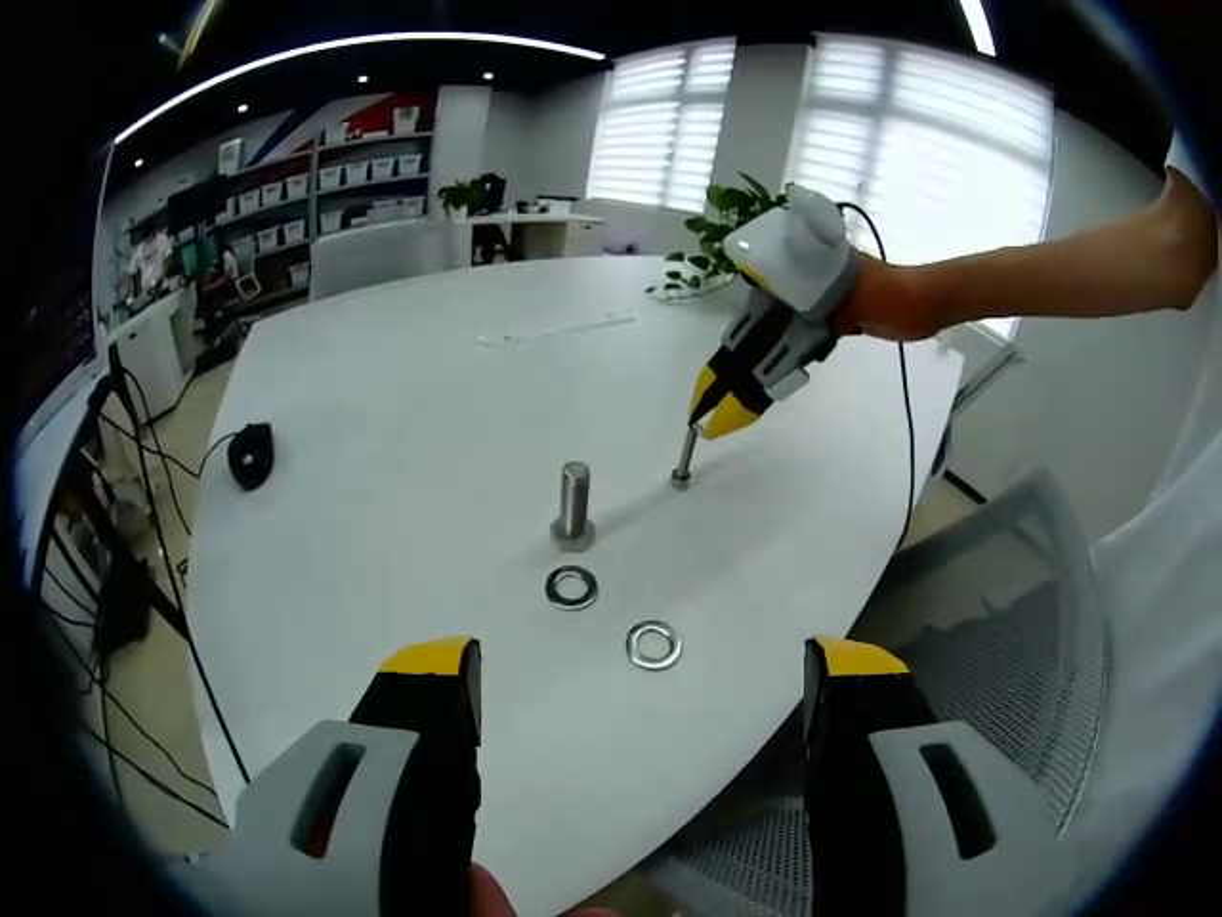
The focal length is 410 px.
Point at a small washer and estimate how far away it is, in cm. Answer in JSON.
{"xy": [569, 572], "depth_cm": 28.2}
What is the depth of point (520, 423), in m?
0.42
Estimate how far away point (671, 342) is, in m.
0.67
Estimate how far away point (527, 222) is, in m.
2.49
